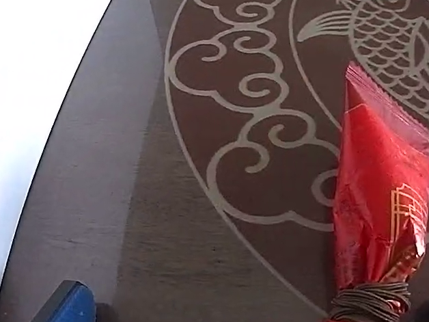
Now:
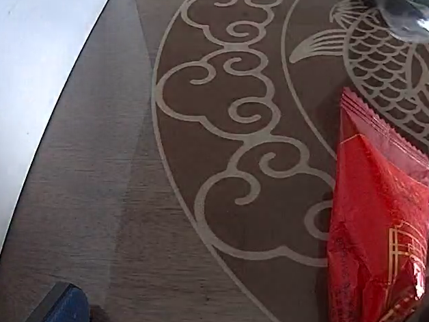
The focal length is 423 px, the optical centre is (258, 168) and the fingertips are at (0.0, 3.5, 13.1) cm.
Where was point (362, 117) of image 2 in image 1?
[366, 89]
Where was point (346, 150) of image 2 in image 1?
[351, 118]
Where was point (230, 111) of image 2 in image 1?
[240, 86]
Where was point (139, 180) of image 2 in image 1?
[152, 151]
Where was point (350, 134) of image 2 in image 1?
[355, 104]
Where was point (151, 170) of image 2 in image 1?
[165, 141]
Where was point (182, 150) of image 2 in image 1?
[194, 121]
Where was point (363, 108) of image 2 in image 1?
[367, 81]
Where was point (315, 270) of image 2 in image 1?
[321, 234]
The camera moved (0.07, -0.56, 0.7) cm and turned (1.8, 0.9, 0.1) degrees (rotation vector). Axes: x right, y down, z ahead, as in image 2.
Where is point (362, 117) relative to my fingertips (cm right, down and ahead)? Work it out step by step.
Match in image 1: (366, 89)
Lens distortion: too large to triangulate
Depth ≈ 11.8 cm
Right of the camera = (x − centre x) × depth / focal length = (362 − 258) × 11.8 / 423 = 2.9 cm
Down from the camera = (y − centre y) × depth / focal length = (117 − 168) × 11.8 / 423 = -1.4 cm
From the fingertips = (right, down, depth) − fingertips = (2.9, -1.4, 11.8) − (0.0, 3.5, 13.1) = (2.9, -4.9, -1.3) cm
Between the fingers? no
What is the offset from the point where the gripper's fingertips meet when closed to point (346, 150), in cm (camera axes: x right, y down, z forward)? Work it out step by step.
Match in image 1: (351, 118)
Lens distortion: small
Corrected for the turn = (351, 118) rotated by (-1.8, -0.9, -0.1) degrees = (344, 131)
Parallax in y = 131 − 150 = -19 px
Pixels from centre = 131 − 168 = -37 px
Depth = (focal length × move down − pixels from centre × move ahead) / parallax = (423 × (-0.56) − (-37) × 0.7) / (-19) = (-236.88 − (-25.9)) / (-19) = -210.98 / (-19) = 11.1 cm
Right of the camera = (x − centre x) × depth / focal length = (346 − 258) × 11.1 / 423 = 2.3 cm
Down from the camera = (y − centre y) × depth / focal length = (150 − 168) × 11.1 / 423 = -0.5 cm
From the fingertips = (right, down, depth) − fingertips = (2.3, -0.5, 11.1) − (0.0, 3.5, 13.1) = (2.3, -4.0, -2.0) cm
Between the fingers? no
